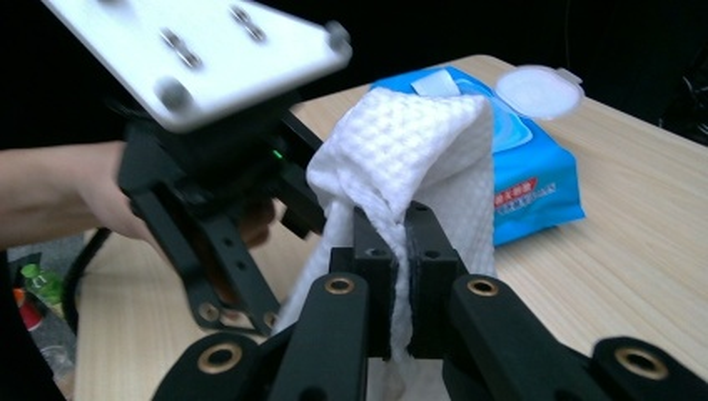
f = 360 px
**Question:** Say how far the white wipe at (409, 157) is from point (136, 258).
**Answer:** 307 mm

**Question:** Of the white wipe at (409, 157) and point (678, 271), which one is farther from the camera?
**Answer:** point (678, 271)

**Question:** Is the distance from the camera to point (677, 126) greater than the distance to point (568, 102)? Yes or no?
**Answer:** yes

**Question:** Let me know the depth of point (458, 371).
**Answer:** 69 mm

